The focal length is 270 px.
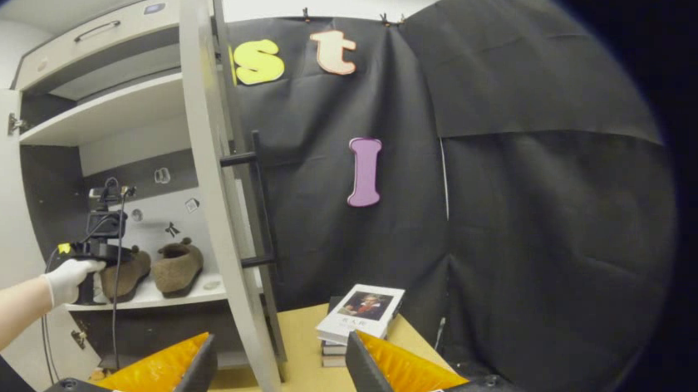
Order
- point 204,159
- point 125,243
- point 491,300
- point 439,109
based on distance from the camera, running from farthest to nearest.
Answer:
point 439,109 > point 491,300 > point 125,243 > point 204,159

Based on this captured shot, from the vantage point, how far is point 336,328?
1.894ft

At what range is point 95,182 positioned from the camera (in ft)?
1.660

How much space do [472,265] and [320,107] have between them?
98.5 centimetres

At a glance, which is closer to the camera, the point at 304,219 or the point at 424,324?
the point at 304,219

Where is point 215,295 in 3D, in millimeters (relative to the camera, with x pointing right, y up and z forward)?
(-235, -202, 402)

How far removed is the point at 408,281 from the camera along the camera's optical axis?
1175 millimetres

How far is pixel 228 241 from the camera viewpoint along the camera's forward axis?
172 mm

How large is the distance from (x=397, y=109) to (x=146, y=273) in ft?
3.743

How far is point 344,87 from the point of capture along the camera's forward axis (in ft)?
3.417

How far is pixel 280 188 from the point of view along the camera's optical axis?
983mm

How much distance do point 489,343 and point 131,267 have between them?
138.3cm

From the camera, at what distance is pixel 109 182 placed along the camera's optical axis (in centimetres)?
52.6

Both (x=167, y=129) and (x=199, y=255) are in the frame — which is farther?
(x=167, y=129)

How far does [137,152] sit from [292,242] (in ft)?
2.237

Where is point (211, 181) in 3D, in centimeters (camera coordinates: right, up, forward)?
(-9.2, 1.4, 16.4)

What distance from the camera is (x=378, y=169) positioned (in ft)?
3.591

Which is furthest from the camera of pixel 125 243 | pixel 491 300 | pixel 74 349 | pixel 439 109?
pixel 439 109

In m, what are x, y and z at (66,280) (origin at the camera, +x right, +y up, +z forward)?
(-0.444, -0.138, 0.218)

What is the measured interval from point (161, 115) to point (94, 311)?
62.2 centimetres

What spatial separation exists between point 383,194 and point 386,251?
0.275 metres

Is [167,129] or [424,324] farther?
[424,324]

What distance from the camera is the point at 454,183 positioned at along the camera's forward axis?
1.129 meters
